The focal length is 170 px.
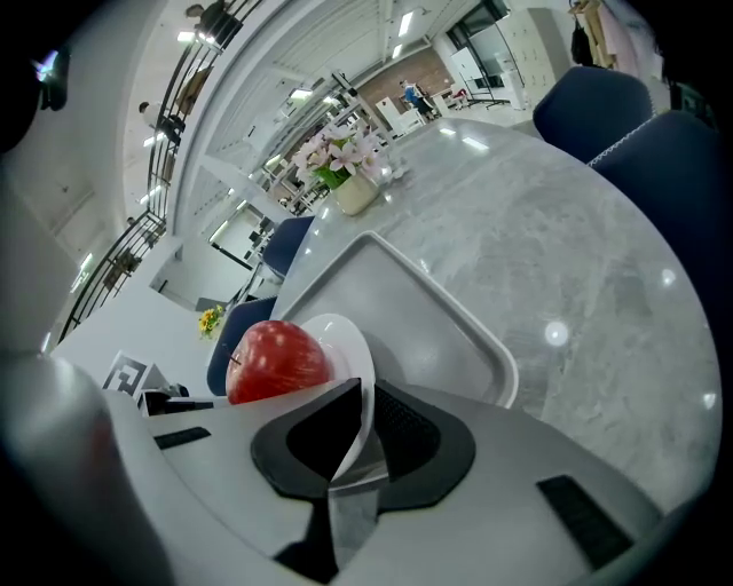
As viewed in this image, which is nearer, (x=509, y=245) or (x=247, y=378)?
(x=247, y=378)

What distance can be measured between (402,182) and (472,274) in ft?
0.965

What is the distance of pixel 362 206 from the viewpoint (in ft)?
1.205

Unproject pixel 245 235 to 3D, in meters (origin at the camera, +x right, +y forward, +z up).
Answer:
(-4.292, 5.132, 2.152)

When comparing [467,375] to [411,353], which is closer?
[467,375]

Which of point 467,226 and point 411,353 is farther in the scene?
point 467,226

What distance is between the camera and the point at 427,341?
0.132 m

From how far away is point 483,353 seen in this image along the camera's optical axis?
99mm

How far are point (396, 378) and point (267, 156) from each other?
11.251 ft

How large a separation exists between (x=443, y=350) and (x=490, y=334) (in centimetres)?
3.9

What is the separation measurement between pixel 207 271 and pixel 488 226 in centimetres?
584.5

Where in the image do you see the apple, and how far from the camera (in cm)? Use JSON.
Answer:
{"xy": [275, 361], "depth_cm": 11.1}

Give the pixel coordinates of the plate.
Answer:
(348,342)

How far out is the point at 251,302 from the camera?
0.504 metres

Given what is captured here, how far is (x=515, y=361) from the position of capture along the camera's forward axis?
9.3 cm

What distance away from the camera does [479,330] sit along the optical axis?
0.095 metres

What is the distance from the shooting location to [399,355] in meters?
0.143

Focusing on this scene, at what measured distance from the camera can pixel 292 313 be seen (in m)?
0.282

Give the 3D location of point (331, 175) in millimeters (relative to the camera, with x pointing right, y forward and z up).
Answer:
(-78, 320, 257)
